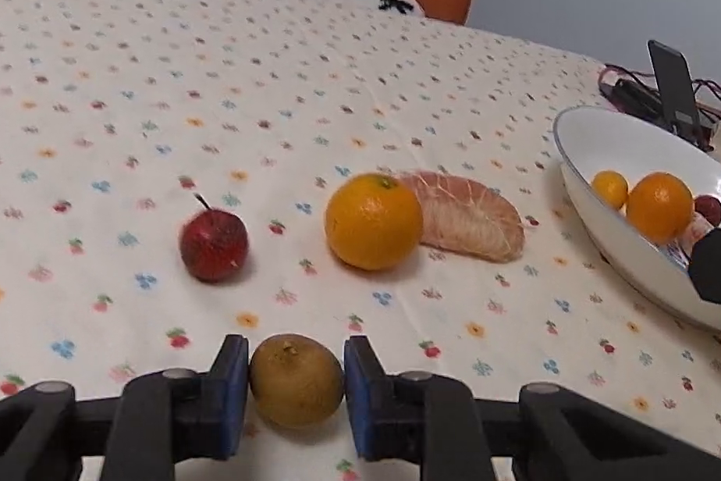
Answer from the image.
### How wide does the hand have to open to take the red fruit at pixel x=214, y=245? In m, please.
I'd estimate 0.025 m.

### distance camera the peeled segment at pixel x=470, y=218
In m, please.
I'd say 0.253 m.

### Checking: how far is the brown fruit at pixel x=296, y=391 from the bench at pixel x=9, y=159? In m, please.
Roughly 0.176 m.

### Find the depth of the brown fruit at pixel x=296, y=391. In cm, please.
Somewhere near 13.9 cm.

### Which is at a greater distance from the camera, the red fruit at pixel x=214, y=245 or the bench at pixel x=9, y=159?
The more distant is the bench.

